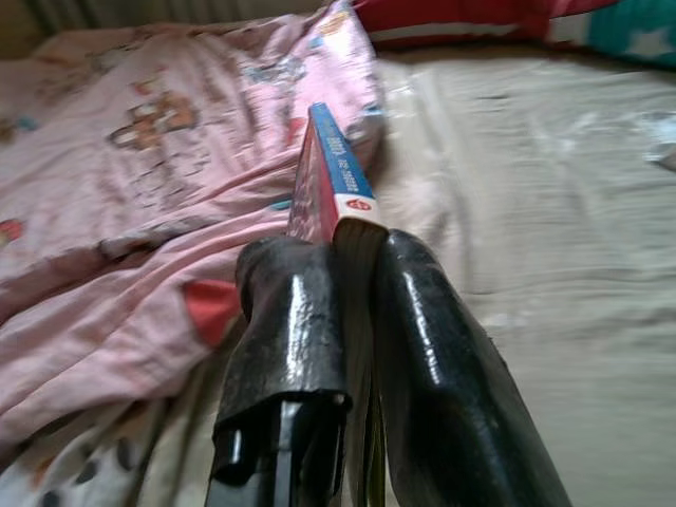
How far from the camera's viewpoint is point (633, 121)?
66.2 cm

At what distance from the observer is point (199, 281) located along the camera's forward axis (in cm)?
42.2

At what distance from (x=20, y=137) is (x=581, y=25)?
3.550 ft

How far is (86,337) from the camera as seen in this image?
1.334 feet

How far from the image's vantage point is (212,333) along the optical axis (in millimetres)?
403

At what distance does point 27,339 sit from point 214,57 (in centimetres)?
81.0

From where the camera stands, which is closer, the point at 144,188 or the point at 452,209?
the point at 452,209

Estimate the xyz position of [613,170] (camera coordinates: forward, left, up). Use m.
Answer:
(0.587, -0.391, 0.110)

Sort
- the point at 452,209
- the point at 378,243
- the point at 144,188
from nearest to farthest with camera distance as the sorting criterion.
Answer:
the point at 378,243, the point at 452,209, the point at 144,188

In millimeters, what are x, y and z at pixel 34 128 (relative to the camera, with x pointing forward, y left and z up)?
(832, 590, 238)

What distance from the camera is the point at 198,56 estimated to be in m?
1.035

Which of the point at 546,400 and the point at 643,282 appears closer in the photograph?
the point at 546,400

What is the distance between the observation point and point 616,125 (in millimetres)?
663

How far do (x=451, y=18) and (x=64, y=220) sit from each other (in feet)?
2.720

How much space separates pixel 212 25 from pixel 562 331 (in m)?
1.208

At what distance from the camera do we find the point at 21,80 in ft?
3.146

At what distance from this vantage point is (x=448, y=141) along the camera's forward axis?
0.684 metres

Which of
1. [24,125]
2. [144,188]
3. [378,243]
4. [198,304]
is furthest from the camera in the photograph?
[24,125]

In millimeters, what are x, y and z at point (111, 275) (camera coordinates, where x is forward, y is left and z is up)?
(471, 248, -29)

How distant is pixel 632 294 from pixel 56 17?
1.618 m

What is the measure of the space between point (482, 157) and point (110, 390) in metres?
0.565

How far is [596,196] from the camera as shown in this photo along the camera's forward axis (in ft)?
1.812

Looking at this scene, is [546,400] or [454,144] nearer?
[546,400]
